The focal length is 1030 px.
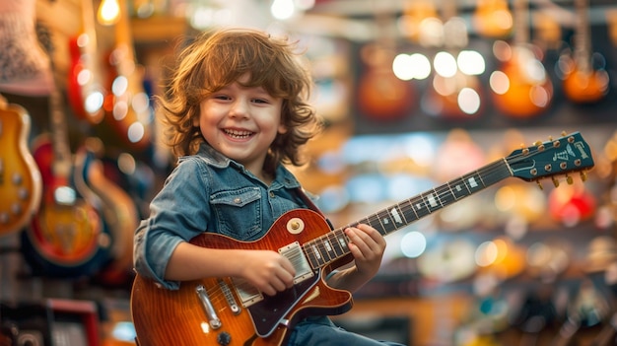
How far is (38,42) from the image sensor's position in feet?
14.5

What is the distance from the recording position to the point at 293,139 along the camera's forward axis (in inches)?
117

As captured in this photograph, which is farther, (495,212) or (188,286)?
(495,212)

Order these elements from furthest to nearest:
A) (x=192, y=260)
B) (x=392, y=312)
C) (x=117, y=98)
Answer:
(x=392, y=312), (x=117, y=98), (x=192, y=260)

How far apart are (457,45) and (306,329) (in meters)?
7.28

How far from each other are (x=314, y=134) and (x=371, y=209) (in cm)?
685

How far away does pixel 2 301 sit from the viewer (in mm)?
4078

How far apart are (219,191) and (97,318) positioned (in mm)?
2098

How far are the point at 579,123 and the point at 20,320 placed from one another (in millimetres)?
6663

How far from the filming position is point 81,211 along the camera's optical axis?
15.0 ft

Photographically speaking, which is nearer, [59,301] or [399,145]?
[59,301]

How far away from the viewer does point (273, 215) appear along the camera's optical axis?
2.66 m

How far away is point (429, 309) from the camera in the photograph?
9156 millimetres

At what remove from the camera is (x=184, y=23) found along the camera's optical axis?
614 centimetres

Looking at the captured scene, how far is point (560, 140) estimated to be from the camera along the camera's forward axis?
279 centimetres

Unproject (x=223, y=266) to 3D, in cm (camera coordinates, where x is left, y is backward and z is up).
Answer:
(20, -240, -22)

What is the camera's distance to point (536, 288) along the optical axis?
868cm

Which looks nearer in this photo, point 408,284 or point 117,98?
point 117,98

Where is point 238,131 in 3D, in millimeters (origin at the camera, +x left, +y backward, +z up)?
(183, -2662, 107)

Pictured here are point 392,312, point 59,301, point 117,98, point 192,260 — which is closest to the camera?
point 192,260

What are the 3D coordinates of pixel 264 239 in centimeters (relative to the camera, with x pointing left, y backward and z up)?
(11, -258, -17)

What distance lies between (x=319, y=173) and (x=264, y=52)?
7180mm

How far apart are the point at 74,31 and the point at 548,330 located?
403 centimetres
